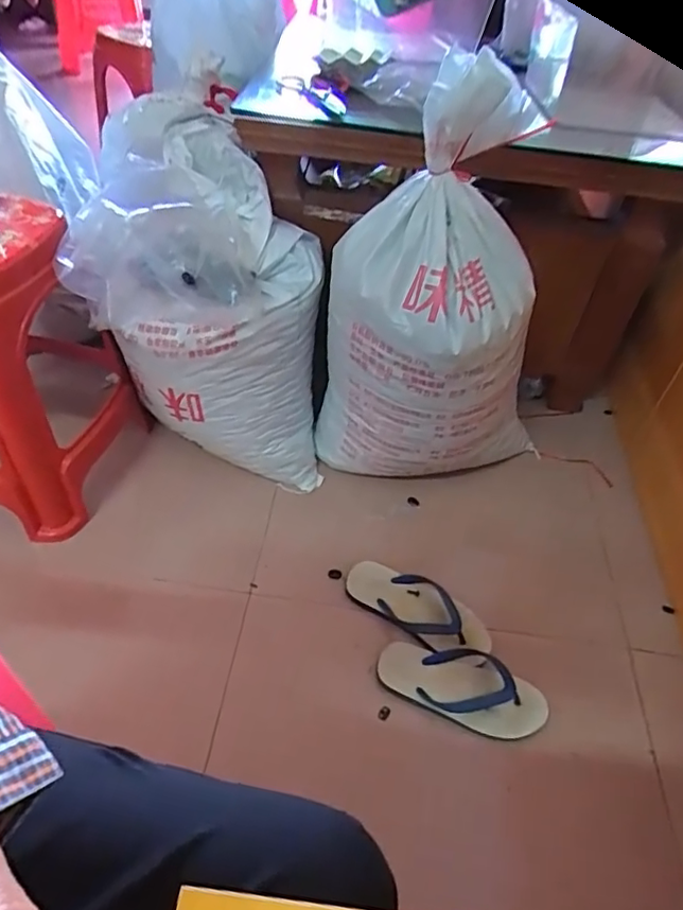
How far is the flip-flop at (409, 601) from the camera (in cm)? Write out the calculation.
Edges: (353, 566), (489, 653)
True size ≈ 25.3 cm
Size in pixels = √((489 - 353)² + (653 - 566)²) = 161 px
Focal length ≈ 590 px
Depth = focal length · true size / size in pixels = 590 · 25.3 / 161 = 92.7 cm
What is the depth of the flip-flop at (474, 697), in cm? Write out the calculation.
Edges: (386, 647), (546, 724)
True size ≈ 25.4 cm
Size in pixels = √((546 - 386)² + (724 - 647)²) = 178 px
Depth = focal length · true size / size in pixels = 590 · 25.4 / 178 = 84.2 cm
